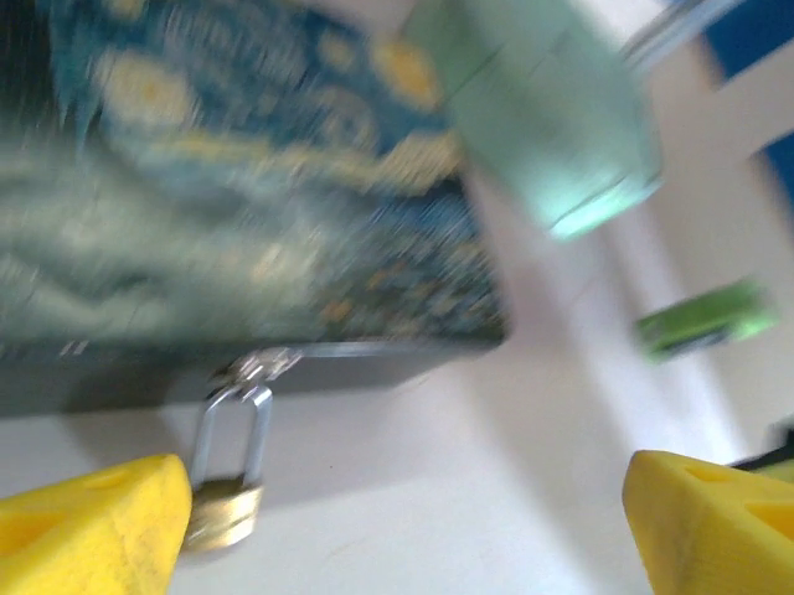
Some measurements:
If a wipe transition reveals the image starting from the right edge, is the gripper revealed after or before the clasp at [254, 366]? Answer: before
If the painted box at [248, 186] were pushed directly away from the centre of the photo, which way would it move in the image, left or right? Answer: left
For 'the gripper does not have the padlock at [225, 511] on its ___ side' to be inaccurate in the camera view, which word goes in the blank, right or left? Answer: left
Tapping the painted box at [248, 186] on its left edge sends it which way, away from the centre or toward the centre of the image? Answer: toward the centre
